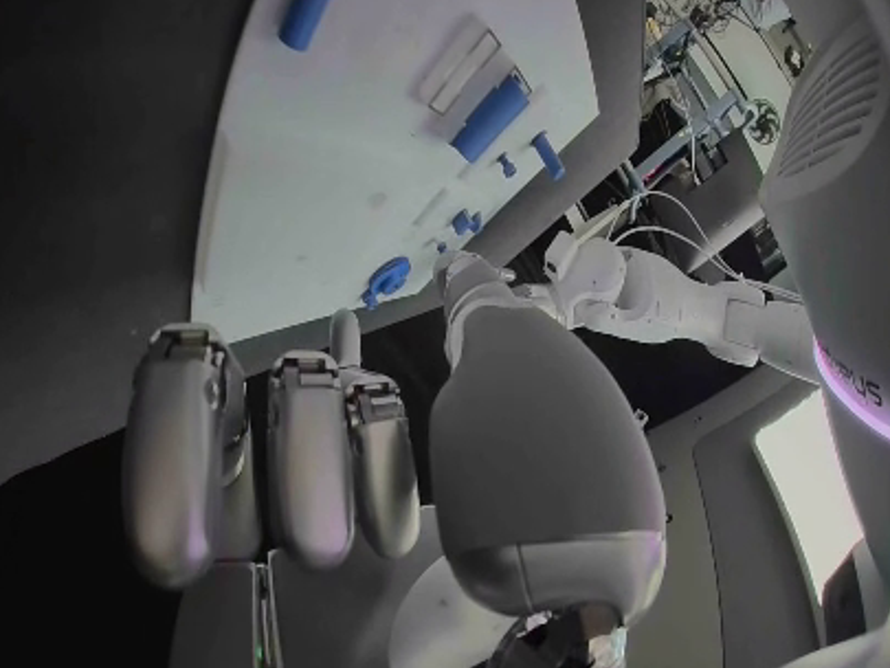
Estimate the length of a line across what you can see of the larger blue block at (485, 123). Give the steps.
True size: about 6.1 cm
Edges: (460, 150), (524, 83)
Apparent size = sqrt((524 - 460)^2 + (150 - 83)^2) = 93 px
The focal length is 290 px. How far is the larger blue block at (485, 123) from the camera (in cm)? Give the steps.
Distance from the camera = focal length * true size / apparent size = 290 * 6.1 / 93 = 19.0 cm
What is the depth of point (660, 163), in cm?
97.2
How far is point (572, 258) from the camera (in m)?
0.379
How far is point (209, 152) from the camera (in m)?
0.123
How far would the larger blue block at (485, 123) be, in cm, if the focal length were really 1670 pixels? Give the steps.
Distance from the camera = focal length * true size / apparent size = 1670 * 6.1 / 93 = 109.5 cm
